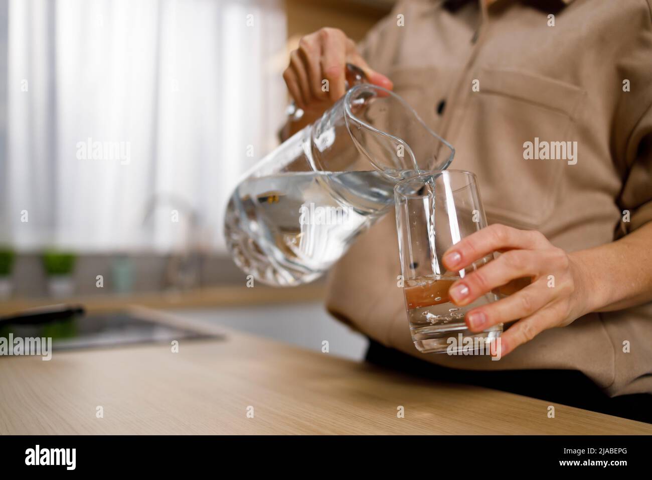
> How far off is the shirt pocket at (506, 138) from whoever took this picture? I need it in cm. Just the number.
77.9
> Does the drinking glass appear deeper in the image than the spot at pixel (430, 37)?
No
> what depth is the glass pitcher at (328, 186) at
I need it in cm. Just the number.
70.5
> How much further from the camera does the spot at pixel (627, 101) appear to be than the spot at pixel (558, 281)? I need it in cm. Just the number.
12.4
